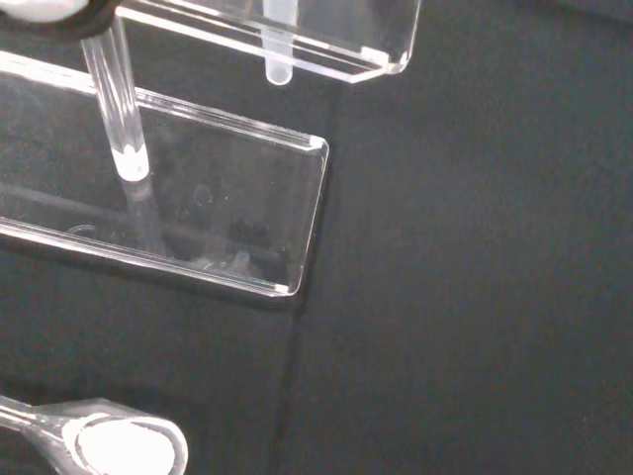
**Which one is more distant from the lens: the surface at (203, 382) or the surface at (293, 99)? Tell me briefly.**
The surface at (293, 99), it's more distant.

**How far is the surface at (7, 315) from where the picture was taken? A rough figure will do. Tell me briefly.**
0.29 m.

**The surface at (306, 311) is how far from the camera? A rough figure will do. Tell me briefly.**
I'd say 0.32 m.

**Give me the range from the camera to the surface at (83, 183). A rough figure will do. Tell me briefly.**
Approximately 0.32 m.

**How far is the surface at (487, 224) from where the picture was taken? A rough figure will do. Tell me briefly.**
I'd estimate 0.36 m.

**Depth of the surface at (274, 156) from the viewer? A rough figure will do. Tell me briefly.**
0.34 m or so.

